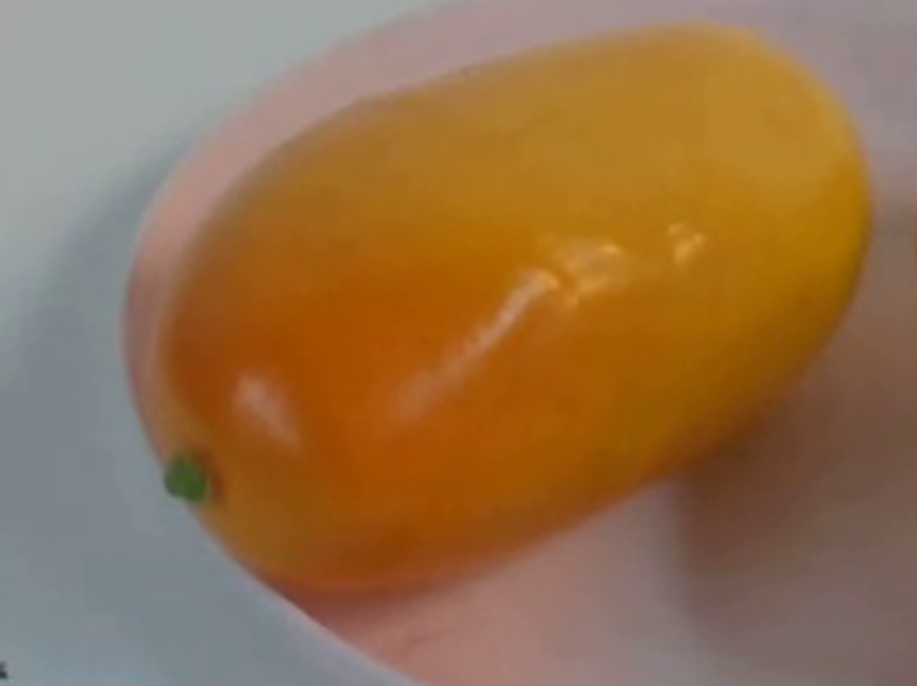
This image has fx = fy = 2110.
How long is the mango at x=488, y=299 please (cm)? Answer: My estimate is 10.3 cm.
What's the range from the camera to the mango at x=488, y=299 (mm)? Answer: Its depth is about 260 mm.
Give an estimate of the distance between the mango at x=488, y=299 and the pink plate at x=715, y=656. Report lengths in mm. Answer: The distance is about 62 mm.
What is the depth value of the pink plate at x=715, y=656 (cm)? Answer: Roughly 28.3 cm.
